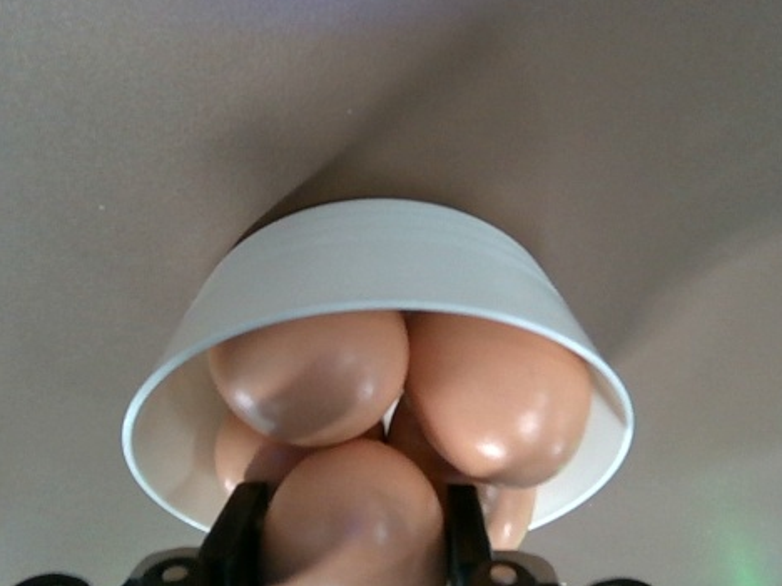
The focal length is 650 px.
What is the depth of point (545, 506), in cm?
17.0
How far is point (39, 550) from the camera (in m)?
0.297
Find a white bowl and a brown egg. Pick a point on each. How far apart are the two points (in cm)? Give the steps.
White bowl: pixel (370, 252), depth ~ 12.1 cm
Brown egg: pixel (351, 545), depth ~ 12.3 cm
Offset in the image plane ~ 5.6 cm
Depth offset = 12.3 - 12.1 = 0.2 cm
Total distance = sqrt(offset in the image plane**2 + depth offset**2) = sqrt(5.6**2 + 0.2**2) = 5.6 cm
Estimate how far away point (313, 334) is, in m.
0.120
